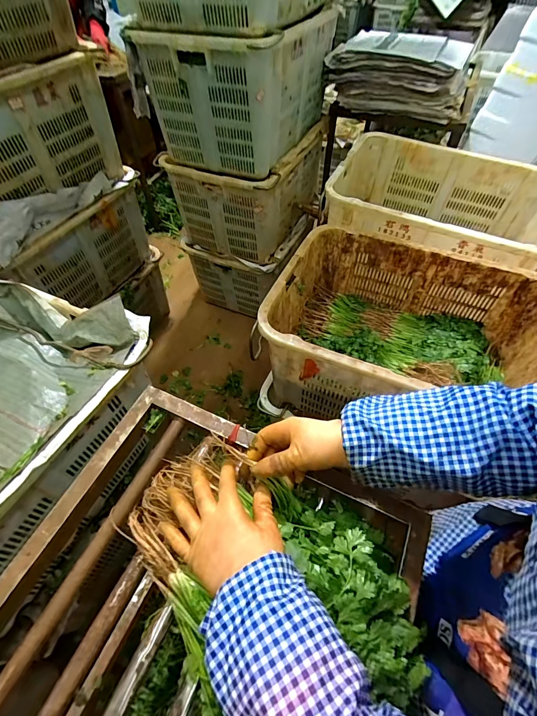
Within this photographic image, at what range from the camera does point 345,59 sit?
1208 mm

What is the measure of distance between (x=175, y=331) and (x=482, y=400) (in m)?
1.502

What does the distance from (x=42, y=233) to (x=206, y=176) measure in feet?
1.843

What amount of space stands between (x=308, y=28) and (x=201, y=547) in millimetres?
1364

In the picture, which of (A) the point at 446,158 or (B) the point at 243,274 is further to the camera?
(B) the point at 243,274

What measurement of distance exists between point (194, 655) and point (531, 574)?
32.4 cm

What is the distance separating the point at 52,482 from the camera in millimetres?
650

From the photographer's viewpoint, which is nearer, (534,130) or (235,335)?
(534,130)

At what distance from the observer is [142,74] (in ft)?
3.425

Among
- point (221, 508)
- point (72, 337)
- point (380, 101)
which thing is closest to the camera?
point (221, 508)

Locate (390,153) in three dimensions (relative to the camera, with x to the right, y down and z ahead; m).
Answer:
(0.442, -0.739, 1.218)

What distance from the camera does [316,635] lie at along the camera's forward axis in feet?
0.877

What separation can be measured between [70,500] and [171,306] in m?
1.370

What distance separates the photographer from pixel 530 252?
0.846m

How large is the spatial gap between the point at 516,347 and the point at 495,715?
2.953 ft

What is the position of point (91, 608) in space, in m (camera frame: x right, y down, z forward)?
(-0.528, 0.746, 0.992)

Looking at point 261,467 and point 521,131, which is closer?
point 261,467

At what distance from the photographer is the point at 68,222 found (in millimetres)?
1067

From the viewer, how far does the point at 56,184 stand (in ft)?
3.259

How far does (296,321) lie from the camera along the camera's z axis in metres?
1.040

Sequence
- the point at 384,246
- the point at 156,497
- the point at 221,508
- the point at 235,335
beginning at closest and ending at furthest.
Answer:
the point at 221,508 → the point at 156,497 → the point at 384,246 → the point at 235,335

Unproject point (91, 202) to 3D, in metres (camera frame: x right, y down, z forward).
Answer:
(-0.589, -0.517, 1.122)

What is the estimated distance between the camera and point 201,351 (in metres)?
1.634
